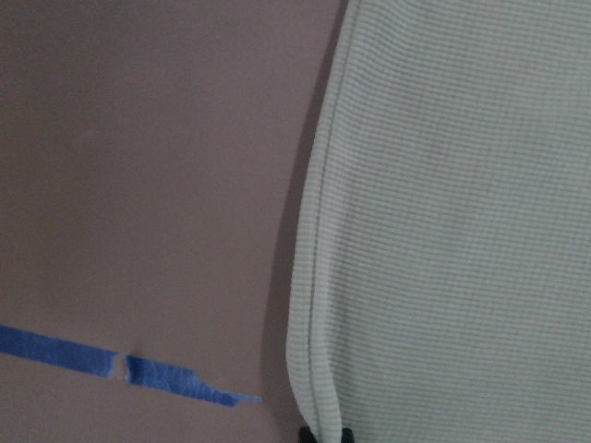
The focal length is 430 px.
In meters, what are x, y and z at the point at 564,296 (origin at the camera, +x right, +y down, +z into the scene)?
(0.097, 0.026, 0.155)

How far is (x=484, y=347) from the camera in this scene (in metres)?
0.15

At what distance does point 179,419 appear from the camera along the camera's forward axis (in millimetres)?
154

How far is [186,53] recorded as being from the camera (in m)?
0.15

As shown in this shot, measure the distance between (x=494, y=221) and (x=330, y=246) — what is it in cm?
5.9

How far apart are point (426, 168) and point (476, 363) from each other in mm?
72

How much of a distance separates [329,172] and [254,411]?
8.9 cm

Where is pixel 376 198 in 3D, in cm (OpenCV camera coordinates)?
(2.9, -0.9, 15.4)

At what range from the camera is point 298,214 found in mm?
150

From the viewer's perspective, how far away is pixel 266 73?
14.6 cm

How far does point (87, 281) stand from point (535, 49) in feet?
0.58

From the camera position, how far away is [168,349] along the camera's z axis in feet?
0.50

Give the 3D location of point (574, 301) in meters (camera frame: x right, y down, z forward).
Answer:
(0.101, 0.028, 0.155)

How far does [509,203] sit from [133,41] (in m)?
0.14

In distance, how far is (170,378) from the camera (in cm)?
15.4

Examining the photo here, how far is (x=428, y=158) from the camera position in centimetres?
15.3

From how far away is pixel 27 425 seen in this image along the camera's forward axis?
156mm

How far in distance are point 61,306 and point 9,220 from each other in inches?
1.40
